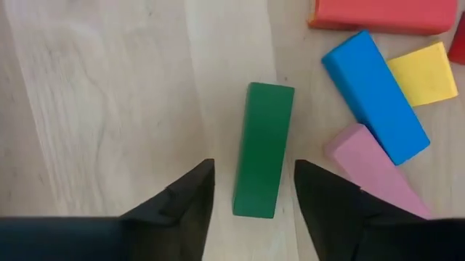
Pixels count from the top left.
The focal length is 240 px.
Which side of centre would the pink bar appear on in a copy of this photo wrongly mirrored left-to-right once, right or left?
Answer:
Left.
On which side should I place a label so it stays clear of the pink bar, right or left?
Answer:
Left.
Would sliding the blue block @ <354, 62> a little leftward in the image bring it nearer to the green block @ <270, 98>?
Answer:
Yes.
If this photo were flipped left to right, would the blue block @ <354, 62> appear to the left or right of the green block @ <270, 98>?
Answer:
Left.
